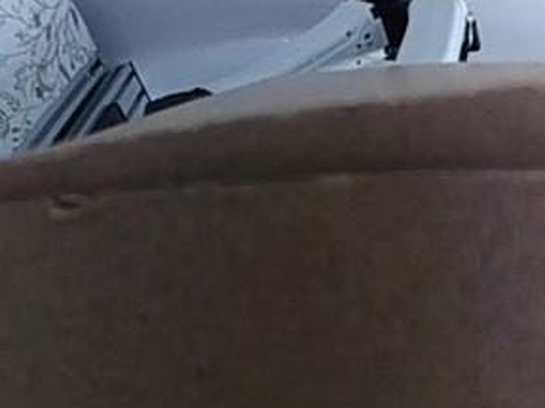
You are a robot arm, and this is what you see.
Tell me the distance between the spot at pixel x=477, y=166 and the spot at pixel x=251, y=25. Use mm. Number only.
779
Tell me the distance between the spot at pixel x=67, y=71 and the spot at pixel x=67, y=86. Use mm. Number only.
19
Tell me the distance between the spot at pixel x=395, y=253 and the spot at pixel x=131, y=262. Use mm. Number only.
21
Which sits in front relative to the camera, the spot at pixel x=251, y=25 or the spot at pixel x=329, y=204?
spot at pixel x=329, y=204
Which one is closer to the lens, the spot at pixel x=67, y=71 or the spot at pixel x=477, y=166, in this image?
spot at pixel x=477, y=166
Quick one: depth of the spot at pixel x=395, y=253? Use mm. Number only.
48
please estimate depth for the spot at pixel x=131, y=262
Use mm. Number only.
52
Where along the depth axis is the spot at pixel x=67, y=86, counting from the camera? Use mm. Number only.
654
